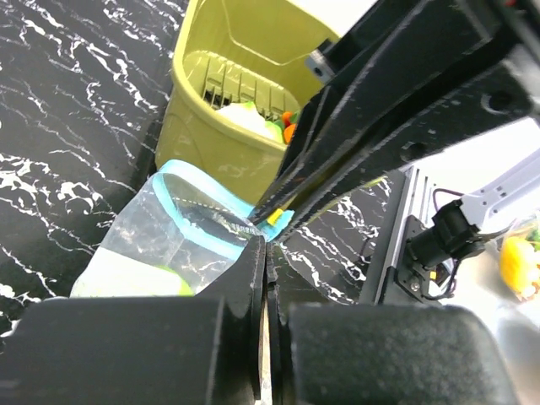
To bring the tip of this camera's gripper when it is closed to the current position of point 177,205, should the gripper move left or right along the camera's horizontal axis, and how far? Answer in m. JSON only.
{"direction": "left", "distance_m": 0.054}

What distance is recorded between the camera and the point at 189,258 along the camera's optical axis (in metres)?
0.186

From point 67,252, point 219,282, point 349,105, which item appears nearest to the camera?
point 219,282

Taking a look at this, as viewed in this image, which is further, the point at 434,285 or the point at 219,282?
the point at 434,285

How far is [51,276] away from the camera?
31.1cm

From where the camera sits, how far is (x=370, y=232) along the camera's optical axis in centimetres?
60.3

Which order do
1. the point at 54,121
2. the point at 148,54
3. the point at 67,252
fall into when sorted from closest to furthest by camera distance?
the point at 67,252 < the point at 54,121 < the point at 148,54

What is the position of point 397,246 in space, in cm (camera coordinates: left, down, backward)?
(-23.6, 7.7, -61.1)

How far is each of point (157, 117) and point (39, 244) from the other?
0.249 meters

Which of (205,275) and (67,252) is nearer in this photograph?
(205,275)

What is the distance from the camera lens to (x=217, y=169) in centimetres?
34.9

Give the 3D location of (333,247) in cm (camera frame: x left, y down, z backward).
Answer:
(-10.1, 6.8, -53.1)

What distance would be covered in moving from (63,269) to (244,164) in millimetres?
205

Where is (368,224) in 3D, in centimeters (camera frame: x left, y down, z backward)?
(-18.1, 3.6, -61.4)

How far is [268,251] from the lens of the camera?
13.1 centimetres

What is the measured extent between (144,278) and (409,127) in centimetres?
15.9

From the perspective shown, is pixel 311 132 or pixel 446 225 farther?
pixel 446 225

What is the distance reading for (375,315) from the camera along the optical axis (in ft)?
0.112

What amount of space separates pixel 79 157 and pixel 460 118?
0.407 metres

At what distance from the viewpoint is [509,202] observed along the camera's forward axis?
0.459 metres

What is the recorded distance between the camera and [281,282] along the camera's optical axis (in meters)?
0.095

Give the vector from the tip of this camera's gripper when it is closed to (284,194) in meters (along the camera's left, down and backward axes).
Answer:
(-0.008, -0.024, -0.002)

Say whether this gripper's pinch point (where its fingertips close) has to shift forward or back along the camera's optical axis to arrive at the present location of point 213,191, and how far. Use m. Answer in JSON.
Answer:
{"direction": "forward", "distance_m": 0.037}

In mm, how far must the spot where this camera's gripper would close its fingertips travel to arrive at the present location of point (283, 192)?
26

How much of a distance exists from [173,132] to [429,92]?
282mm

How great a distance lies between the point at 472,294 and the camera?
2.146ft

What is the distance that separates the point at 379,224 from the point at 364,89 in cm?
54.3
